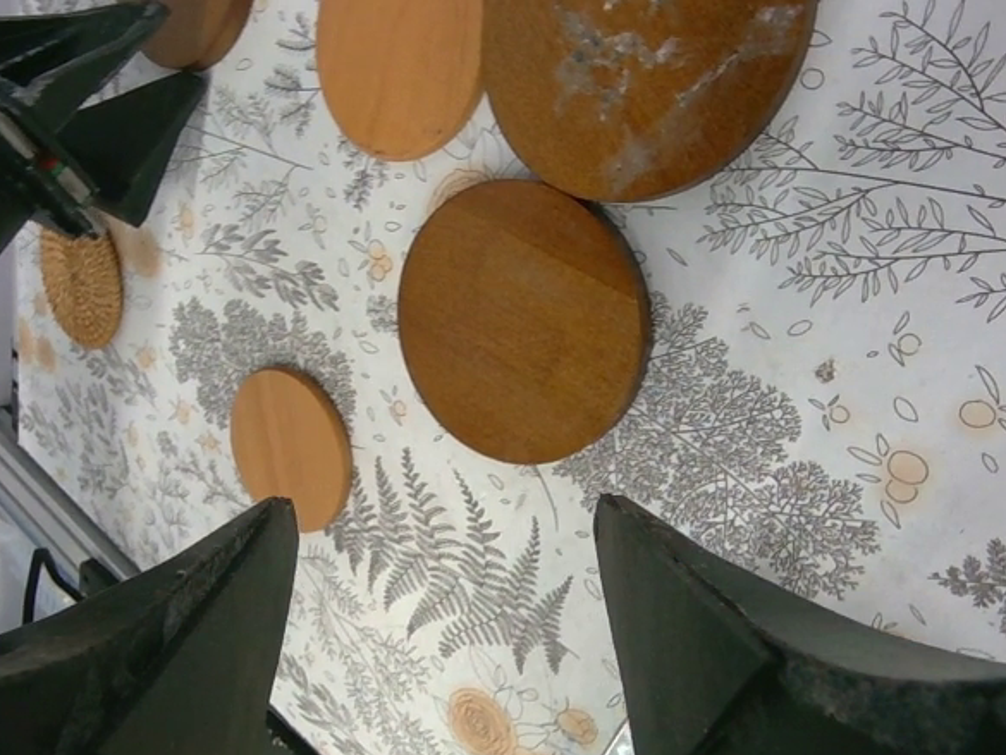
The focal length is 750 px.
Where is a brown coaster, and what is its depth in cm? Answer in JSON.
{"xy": [525, 300], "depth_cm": 27.8}
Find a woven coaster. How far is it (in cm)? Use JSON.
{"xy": [79, 258], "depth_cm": 47.8}
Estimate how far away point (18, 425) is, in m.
0.657
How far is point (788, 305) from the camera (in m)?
0.233
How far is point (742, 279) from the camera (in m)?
0.240
